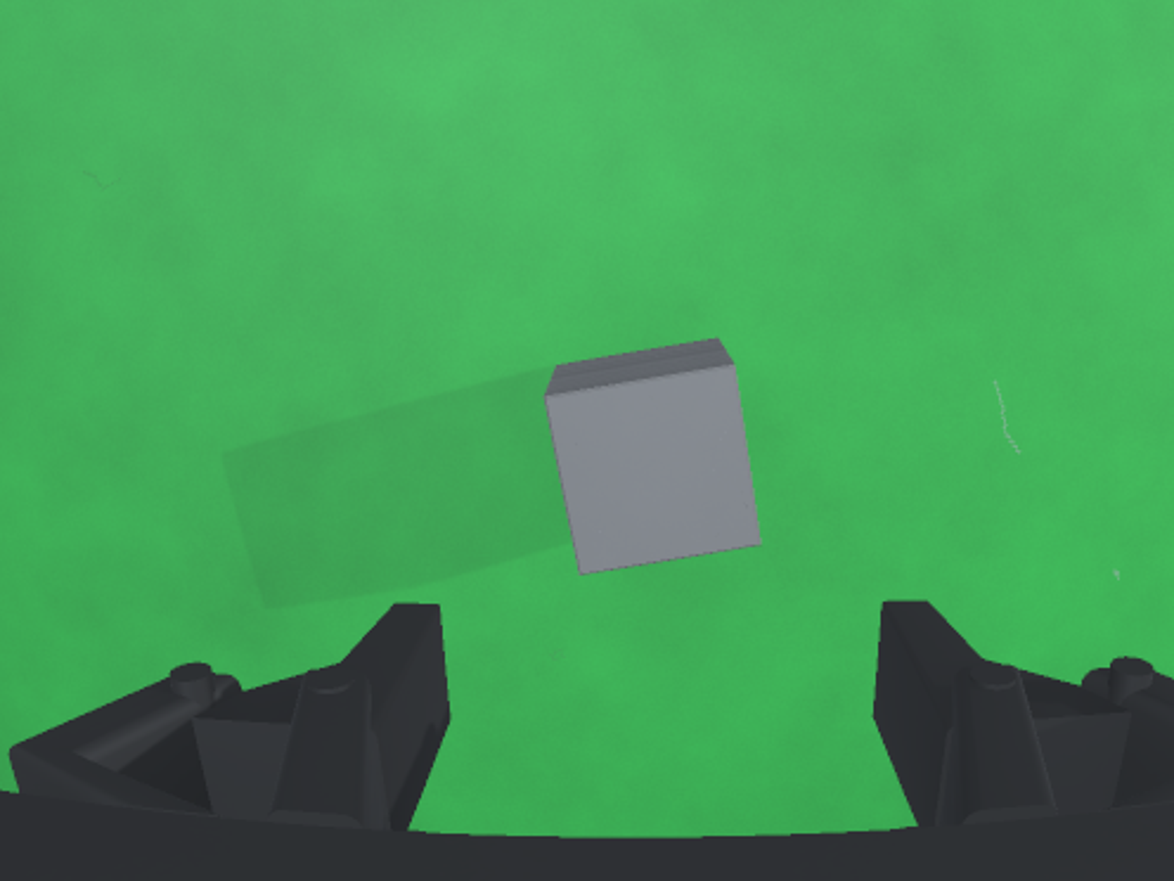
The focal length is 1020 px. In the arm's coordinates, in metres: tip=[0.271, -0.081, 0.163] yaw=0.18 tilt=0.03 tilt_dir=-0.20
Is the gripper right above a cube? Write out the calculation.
Cube: at (652, 455)
Where the gripper would land: (646, 469)
Offset right in the picture ≈ 0.002 m
Offset up in the picture ≈ 0.003 m
Picture right, in the arm's axes = (cos(yaw), sin(yaw)) = (cos(0.18), sin(0.18)) = (0.984, 0.179)
Picture up, in the arm's axes = (-sin(yaw), cos(yaw)) = (-0.179, 0.984)
Move = offset right × picture right + offset up × picture up = 0.002 × (0.984, 0.179) + 0.003 × (-0.179, 0.984) = (0.001, 0.003) m
New position = tip + move = (0.271, -0.081) + (0.001, 0.003) = (0.272, -0.078) m
Distance to move = √(0.001² + 0.003²) = 0.003 m
Lined up (within 0.02 m)? 0.003 < 0.02, so yes
